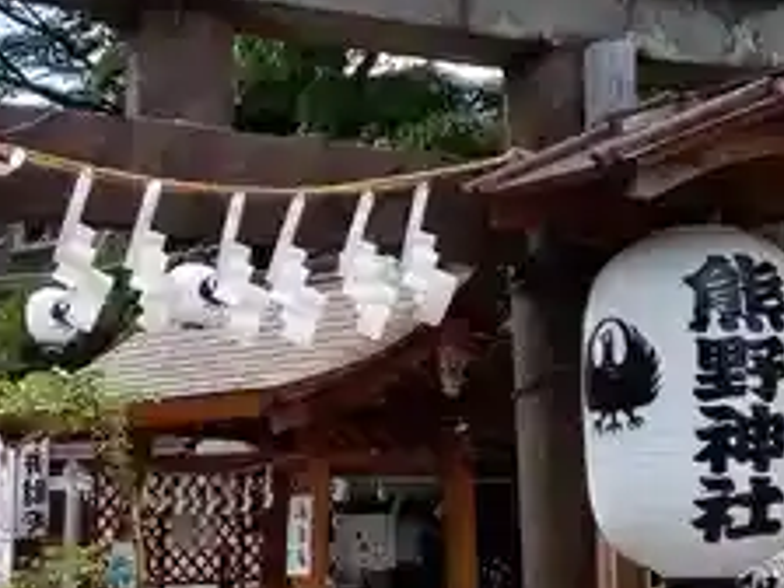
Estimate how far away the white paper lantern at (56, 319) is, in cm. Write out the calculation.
Opposite edges: (53, 286), (53, 351)
True size ≈ 18.2 cm
Size in the image = 351 - 286 = 65 px
Focal length ≈ 1610 px
Distance = focal length × true size / size in the image = 1610 × 18.2 / 65 = 450.8 cm
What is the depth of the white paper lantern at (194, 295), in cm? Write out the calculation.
Opposite edges: (195, 262), (195, 327)
True size ≈ 17.6 cm
Size in the image = 327 - 262 = 65 px
Distance = focal length × true size / size in the image = 1610 × 17.6 / 65 = 435.9 cm
